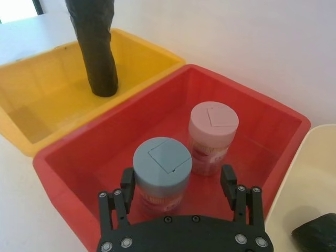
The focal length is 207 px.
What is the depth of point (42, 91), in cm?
33.9
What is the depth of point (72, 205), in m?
0.159
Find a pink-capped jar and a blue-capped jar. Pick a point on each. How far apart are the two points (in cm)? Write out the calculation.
Pink-capped jar: pixel (213, 135), depth ≈ 19.9 cm
Blue-capped jar: pixel (161, 169), depth ≈ 16.6 cm
Offset across the image ≈ 5.5 cm
Depth offset = 19.9 - 16.6 = 3.3 cm
Total distance = sqrt(offset across the image^2 + depth offset^2) = sqrt(5.5^2 + 3.3^2) = 6.4 cm
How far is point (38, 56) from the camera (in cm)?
31.1
